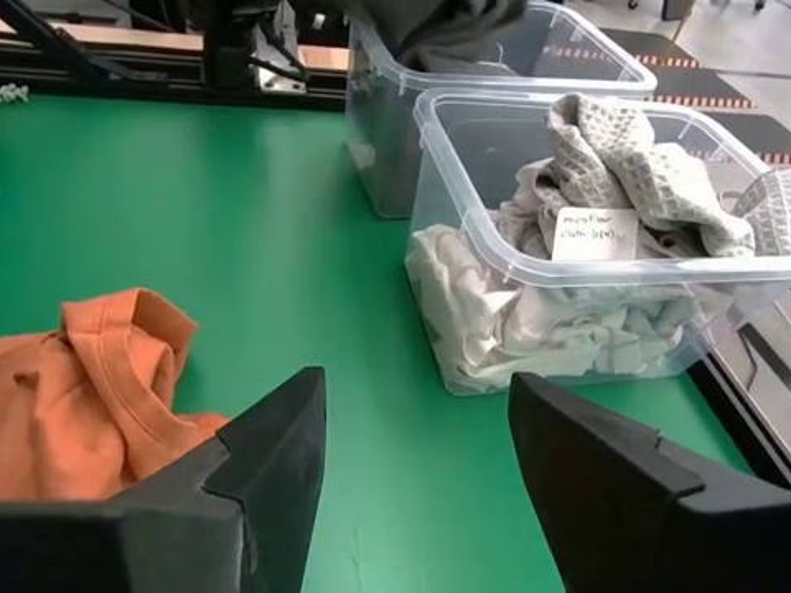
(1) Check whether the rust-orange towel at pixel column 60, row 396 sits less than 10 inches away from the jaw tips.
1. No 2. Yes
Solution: 2. Yes
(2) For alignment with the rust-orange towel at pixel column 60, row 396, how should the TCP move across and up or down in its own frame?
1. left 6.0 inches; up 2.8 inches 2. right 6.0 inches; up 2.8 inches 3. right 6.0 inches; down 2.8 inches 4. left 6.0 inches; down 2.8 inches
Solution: 4. left 6.0 inches; down 2.8 inches
